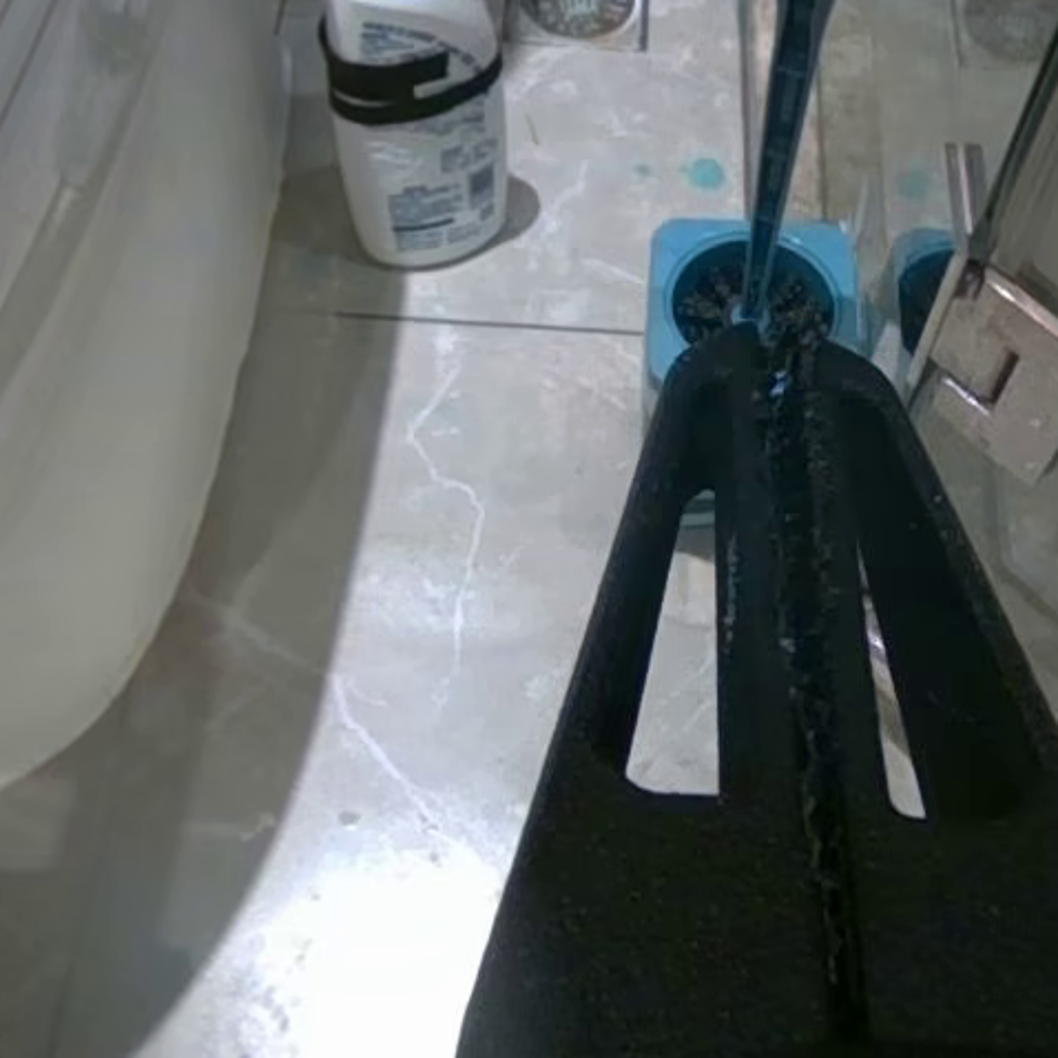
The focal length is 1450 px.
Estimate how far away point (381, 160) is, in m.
0.719
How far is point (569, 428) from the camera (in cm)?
72.3
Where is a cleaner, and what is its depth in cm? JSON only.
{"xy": [406, 18], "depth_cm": 65.6}
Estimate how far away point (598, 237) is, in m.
0.783
